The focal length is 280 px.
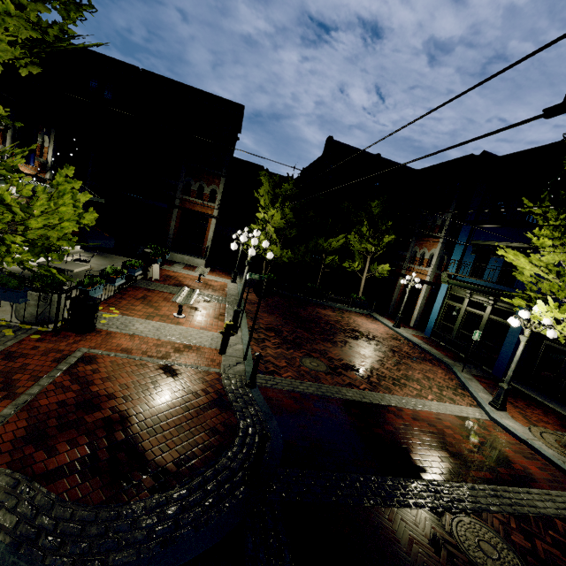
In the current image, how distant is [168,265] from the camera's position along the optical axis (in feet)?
61.2

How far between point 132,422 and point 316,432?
360 centimetres

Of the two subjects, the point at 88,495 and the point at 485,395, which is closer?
the point at 88,495

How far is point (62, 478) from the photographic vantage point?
3.70 meters

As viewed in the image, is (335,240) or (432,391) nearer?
(432,391)

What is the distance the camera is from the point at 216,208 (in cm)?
2167

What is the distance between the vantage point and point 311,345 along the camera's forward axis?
11.3m

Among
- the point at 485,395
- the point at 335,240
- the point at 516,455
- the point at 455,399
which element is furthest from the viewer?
the point at 335,240

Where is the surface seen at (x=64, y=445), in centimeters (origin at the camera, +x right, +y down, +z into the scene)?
(-318, 236, 411)

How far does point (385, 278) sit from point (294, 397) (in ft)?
67.7

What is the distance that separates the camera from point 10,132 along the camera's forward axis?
11.8 metres

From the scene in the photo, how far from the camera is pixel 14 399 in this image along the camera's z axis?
4.69 metres

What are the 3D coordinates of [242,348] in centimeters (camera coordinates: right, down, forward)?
(-128, 206, 898)

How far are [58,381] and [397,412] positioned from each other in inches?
315

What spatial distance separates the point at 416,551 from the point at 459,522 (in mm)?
1251

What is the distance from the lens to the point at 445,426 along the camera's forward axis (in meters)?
7.75

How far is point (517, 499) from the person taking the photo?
18.6ft

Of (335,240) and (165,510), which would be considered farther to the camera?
(335,240)

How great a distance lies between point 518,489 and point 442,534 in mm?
2934

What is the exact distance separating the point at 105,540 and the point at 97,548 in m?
0.10

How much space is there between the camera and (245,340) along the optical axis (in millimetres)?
9562

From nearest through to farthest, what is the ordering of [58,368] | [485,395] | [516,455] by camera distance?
1. [58,368]
2. [516,455]
3. [485,395]

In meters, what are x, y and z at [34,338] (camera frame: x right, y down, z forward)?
(-5.76, 1.28, 6.54)
